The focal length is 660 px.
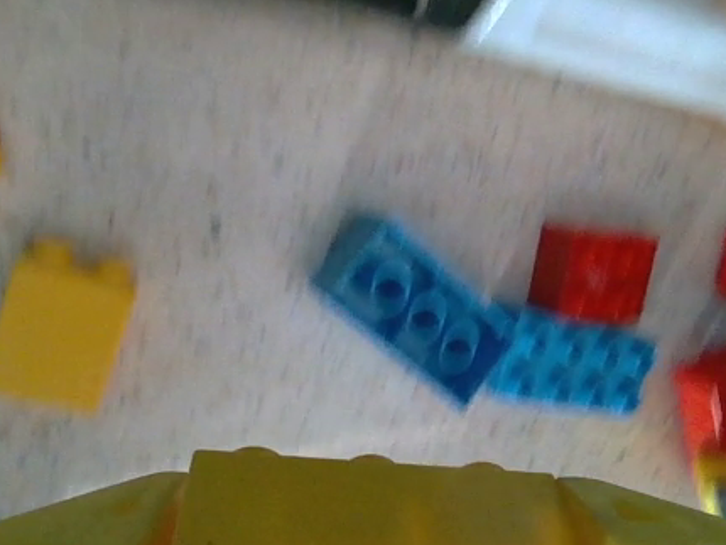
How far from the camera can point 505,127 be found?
222 mm

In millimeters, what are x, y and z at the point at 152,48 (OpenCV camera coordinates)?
(-58, -62, 179)

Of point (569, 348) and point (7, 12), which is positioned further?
point (569, 348)

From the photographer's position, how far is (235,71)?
0.617ft

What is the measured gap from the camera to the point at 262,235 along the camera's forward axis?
0.202 metres

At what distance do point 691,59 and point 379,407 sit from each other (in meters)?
0.149

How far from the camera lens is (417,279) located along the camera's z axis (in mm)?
202

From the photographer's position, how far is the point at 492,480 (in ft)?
0.292

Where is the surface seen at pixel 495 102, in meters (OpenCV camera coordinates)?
(0.044, -0.057, 0.218)

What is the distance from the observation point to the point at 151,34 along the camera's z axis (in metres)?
0.178

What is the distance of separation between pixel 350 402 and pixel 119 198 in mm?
101

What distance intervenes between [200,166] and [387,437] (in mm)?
115

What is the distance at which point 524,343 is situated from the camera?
0.220 m

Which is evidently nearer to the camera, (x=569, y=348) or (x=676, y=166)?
(x=569, y=348)

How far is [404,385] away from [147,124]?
0.121 m

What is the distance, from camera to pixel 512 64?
0.217m

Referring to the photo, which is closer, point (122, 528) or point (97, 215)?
point (122, 528)

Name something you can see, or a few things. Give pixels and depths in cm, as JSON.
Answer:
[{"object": "yellow studded plastic brick", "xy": [389, 532], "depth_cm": 7.9}, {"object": "loose red studded brick", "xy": [591, 272], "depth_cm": 22.4}]
